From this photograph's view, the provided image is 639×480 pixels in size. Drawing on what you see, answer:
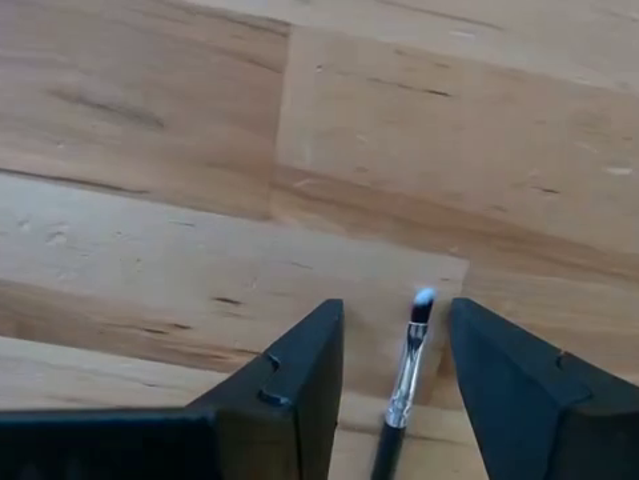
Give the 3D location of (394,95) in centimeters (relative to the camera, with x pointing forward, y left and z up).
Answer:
(9.1, -1.6, 3.1)

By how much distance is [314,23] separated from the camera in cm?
8.8

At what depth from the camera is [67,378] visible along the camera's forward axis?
120 millimetres

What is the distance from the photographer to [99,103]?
0.096 m

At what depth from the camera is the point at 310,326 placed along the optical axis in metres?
0.086

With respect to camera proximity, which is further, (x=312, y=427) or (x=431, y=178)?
(x=431, y=178)

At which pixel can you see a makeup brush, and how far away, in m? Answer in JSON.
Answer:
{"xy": [405, 380], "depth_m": 0.112}

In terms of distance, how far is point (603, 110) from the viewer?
8.8 centimetres

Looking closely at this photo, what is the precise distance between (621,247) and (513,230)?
0.090 ft

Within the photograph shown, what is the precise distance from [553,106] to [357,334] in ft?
0.230

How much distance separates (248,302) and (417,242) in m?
0.044

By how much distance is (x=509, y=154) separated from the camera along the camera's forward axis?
0.092 meters

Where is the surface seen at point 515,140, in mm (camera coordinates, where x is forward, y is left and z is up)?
(91, -44, 22)

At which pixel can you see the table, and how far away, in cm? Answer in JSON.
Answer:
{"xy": [131, 160], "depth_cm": 10.0}

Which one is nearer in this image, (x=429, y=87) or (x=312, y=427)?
(x=312, y=427)

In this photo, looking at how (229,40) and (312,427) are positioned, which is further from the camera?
(229,40)

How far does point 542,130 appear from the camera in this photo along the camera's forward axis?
90 mm

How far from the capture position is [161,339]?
114 mm
